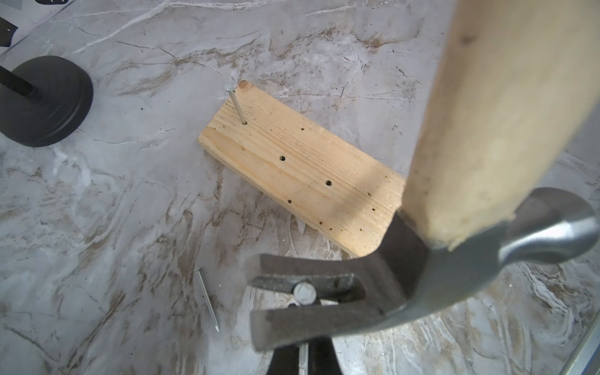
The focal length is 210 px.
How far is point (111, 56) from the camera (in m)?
0.28
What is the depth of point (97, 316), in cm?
21.0
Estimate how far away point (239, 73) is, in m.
0.26
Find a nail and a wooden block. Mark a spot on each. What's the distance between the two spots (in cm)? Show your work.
Nail: at (304, 293), depth ≈ 7.3 cm
Wooden block: at (302, 175), depth ≈ 19.1 cm
Offset in the image plane ≈ 4.9 cm
Depth offset = 19.1 − 7.3 = 11.8 cm
Straight-line distance = √(offset in the image plane² + depth offset²) = √(4.9² + 11.8²) = 12.8 cm
